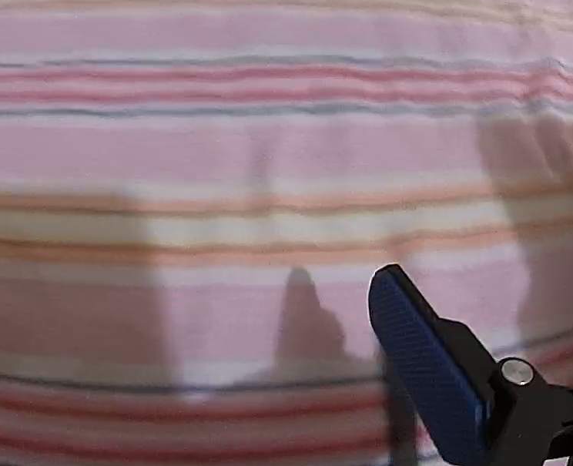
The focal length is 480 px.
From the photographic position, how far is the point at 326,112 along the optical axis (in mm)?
196

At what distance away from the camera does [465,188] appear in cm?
18.7

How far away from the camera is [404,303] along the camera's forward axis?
10.8 centimetres

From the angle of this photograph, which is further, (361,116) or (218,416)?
(361,116)

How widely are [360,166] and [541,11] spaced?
0.213 meters

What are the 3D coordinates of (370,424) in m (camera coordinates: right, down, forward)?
(0.028, 0.059, 0.136)

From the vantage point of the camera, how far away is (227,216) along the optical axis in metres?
0.164

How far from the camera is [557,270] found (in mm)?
174

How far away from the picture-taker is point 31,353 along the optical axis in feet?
0.419

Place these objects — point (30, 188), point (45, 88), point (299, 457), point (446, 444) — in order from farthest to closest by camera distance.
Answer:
1. point (45, 88)
2. point (30, 188)
3. point (299, 457)
4. point (446, 444)

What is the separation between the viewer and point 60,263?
0.144m

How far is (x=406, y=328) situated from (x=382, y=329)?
0.050ft

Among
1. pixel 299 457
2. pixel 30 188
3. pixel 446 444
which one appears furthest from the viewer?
pixel 30 188

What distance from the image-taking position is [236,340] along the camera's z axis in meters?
0.143

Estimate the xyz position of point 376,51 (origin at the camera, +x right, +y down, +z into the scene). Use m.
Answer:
(0.047, -0.086, 0.220)

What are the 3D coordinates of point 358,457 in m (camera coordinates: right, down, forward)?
(0.025, 0.067, 0.131)

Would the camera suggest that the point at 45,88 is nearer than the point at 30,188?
No

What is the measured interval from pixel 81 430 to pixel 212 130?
12.0cm

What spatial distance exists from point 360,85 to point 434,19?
84 millimetres

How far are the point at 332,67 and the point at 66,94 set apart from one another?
120 millimetres

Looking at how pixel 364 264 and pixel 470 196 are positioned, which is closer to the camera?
pixel 364 264

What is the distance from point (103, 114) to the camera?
0.176 m

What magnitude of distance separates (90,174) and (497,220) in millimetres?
160
